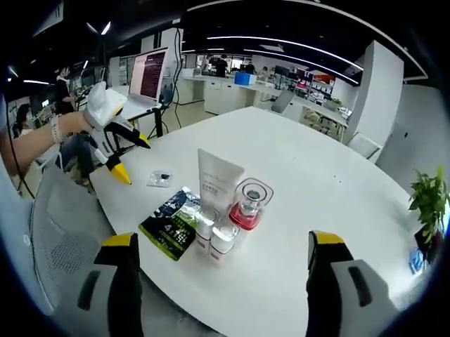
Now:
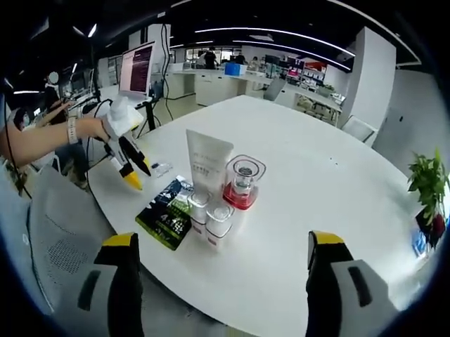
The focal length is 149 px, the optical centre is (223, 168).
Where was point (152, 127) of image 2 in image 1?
[160, 134]
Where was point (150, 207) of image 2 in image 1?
[154, 216]
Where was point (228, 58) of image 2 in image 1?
[238, 67]
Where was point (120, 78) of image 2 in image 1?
[131, 80]
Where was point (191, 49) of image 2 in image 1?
[202, 55]
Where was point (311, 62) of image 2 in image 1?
[319, 74]
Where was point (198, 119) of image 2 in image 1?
[206, 129]
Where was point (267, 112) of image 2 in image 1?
[275, 126]
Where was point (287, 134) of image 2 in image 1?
[294, 150]
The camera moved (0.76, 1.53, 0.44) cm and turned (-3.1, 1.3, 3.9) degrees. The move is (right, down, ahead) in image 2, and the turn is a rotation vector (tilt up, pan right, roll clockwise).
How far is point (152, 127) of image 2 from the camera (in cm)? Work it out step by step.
Same point in image 1: (160, 134)
Lens distortion: too large to triangulate
Estimated depth: about 70.6 cm
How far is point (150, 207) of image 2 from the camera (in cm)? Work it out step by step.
Same point in image 1: (154, 216)
Lens distortion: too large to triangulate
Estimated depth: about 28.4 cm
